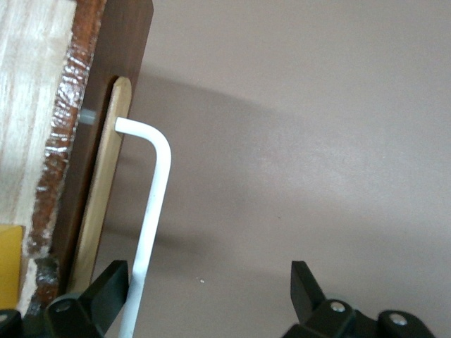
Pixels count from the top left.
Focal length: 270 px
For the arm to point straight at the handle bar seen at x=151, y=211, its up/down shift in the gripper's own frame is 1.8 inches up.
The range from the camera to the handle bar seen at x=151, y=211 is 5.4 inches.
Measured sideways from the fingers, the position of the handle bar seen at x=151, y=211 is 1.1 inches left.
